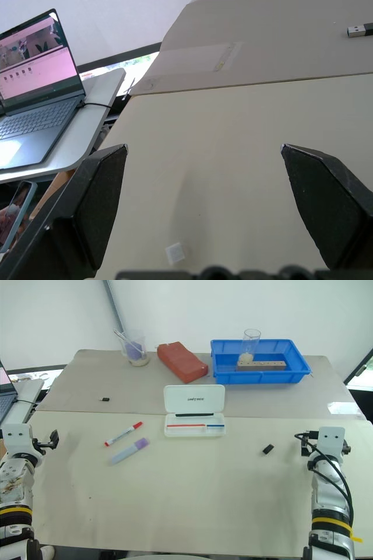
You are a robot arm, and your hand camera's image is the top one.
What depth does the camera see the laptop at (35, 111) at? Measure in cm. About 64.0 centimeters.
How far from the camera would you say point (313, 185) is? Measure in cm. The depth is 8.0 centimeters.
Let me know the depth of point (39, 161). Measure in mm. 439 millimeters, roughly.
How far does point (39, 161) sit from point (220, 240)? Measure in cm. About 42.7 centimeters.
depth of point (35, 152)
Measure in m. About 0.466 meters.
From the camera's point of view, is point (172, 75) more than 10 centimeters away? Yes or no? Yes.
